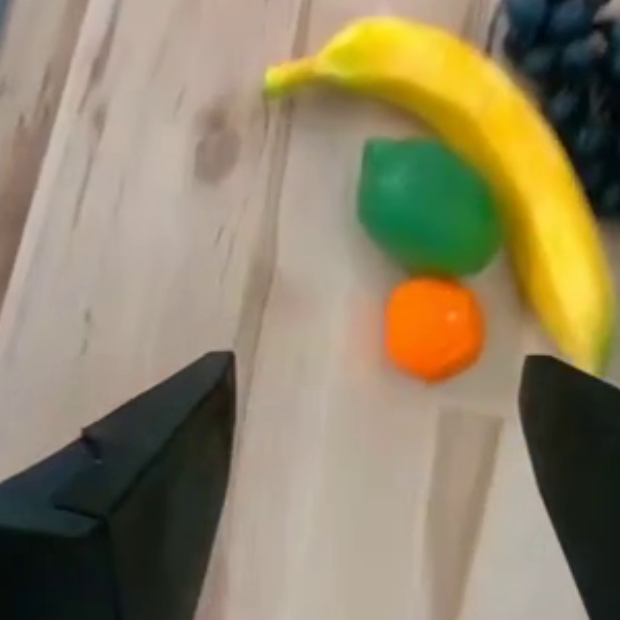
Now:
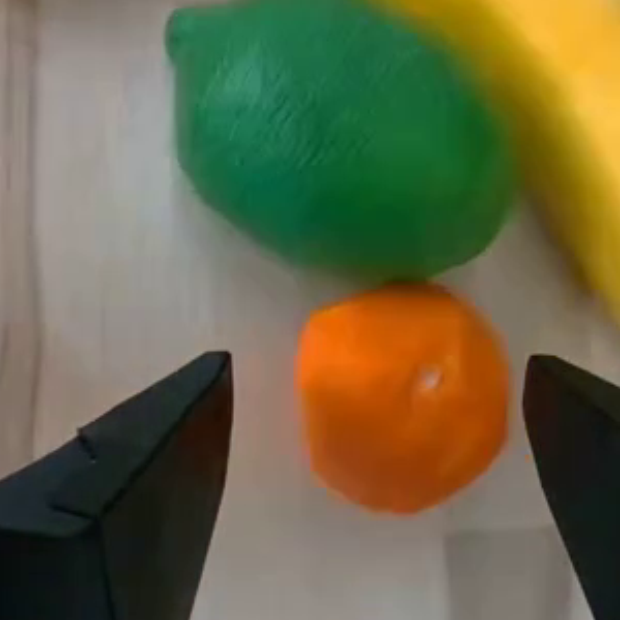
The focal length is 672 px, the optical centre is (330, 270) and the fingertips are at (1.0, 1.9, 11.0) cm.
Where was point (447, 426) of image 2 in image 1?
[453, 341]
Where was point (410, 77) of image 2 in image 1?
[463, 188]
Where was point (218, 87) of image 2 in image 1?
[384, 178]
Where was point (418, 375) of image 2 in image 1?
[445, 315]
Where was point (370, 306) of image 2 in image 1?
[428, 284]
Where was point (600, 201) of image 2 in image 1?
[536, 258]
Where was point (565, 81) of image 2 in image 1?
[530, 200]
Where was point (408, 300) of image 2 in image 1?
[445, 284]
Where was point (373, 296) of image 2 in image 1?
[429, 280]
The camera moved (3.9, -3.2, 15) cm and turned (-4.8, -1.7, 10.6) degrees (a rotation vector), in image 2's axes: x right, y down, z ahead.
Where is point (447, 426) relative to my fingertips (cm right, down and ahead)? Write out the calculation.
Same point in image 1: (453, 341)
Lens distortion: small
Corrected for the turn = (453, 341) rotated by (4.8, 1.7, -10.6) degrees = (479, 259)
Disparity in y = 259 − 426 = -167 px
Pixels from centre = 259 − 270 = -11 px
Depth = (focal length × move down − pixels from centre × move ahead) ÷ disparity = (672 × (-3.2) − (-11) × 15) ÷ (-167) = (-2150.4 − (-165)) ÷ (-167) = -1985.4 ÷ (-167) = 11.9 cm
Right of the camera = (x − centre x) × depth ÷ focal length = (447 − 330) × 11.9 ÷ 672 = 2.1 cm
Down from the camera = (y − centre y) × depth ÷ focal length = (426 − 270) × 11.9 ÷ 672 = 2.8 cm
From the fingertips = (right, down, depth) − fingertips = (2.1, 2.8, 11.9) − (1.0, 1.9, 11.0) = (1.1, 0.9, 0.9) cm
Between the fingers? maybe
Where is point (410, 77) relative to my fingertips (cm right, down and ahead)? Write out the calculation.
Same point in image 1: (463, 188)
Lens distortion: small
Corrected for the turn = (463, 188) rotated by (4.8, 1.7, -10.6) degrees = (463, 104)
Disparity in x = 463 − 410 = 53 px
Pixels from centre = 463 − 330 = 133 px
Depth = (focal length × move right − pixels from centre × move ahead) ÷ disparity = (672 × 3.9 − 133 × 15) ÷ 53 = (2620.8 − 1995) ÷ 53 = 625.8 ÷ 53 = 11.8 cm
Right of the camera = (x − centre x) × depth ÷ focal length = (410 − 330) × 11.8 ÷ 672 = 1.4 cm
Down from the camera = (y − centre y) × depth ÷ focal length = (77 − 270) × 11.8 ÷ 672 = -3.4 cm
From the fingertips = (right, down, depth) − fingertips = (1.4, -3.4, 11.8) − (1.0, 1.9, 11.0) = (0.4, -5.3, 0.8) cm
Between the fingers? no
